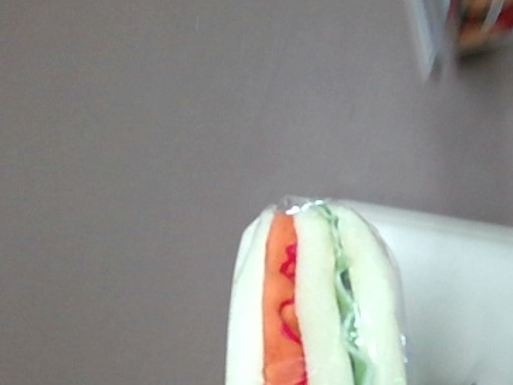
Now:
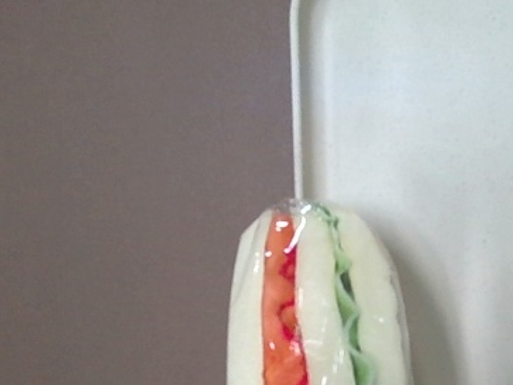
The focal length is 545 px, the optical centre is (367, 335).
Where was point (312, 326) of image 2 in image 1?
moved
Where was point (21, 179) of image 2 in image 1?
[109, 283]
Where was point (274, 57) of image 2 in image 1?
hidden
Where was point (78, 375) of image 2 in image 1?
out of view
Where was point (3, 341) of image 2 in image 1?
[70, 378]
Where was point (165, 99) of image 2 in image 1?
[213, 260]
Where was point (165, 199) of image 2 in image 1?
[200, 315]
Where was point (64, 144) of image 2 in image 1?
[143, 269]
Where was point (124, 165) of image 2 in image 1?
[179, 290]
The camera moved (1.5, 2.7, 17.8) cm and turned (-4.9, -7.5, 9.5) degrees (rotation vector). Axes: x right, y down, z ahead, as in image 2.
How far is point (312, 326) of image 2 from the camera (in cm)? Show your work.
Match in image 1: it moved, so can't triangulate
Depth by eye ~ 14.4 cm
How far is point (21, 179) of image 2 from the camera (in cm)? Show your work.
Match in image 1: (109, 283)
Lens distortion: small
With the camera's turn undone = (109, 283) rotated by (4.9, 7.5, -9.5) degrees = (181, 275)
Shift in x = 181 - 21 = 160 px
Pixels from centre = 181 - 367 = -186 px
Depth = (focal length * move right - pixels from centre * move ahead) / shift = (545 * 1.5 - (-186) * 17.8) / 160 = (817.5 - (-3310.8)) / 160 = 4128.3 / 160 = 25.8 cm
